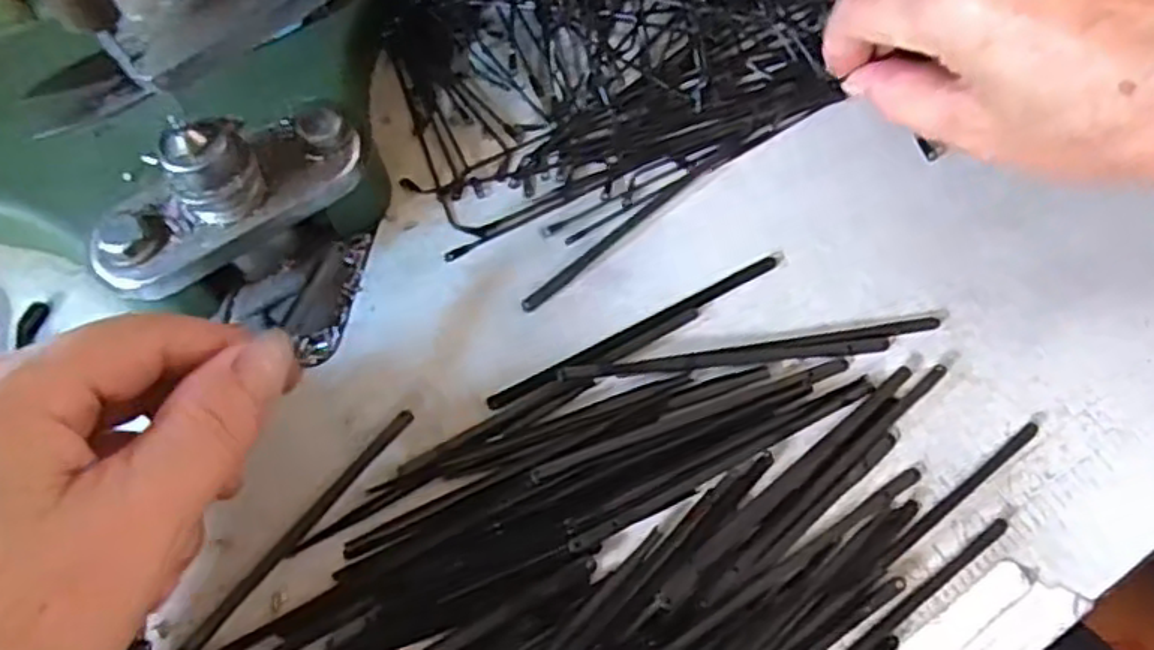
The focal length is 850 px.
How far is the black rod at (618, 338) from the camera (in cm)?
25.9
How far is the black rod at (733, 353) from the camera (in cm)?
25.5
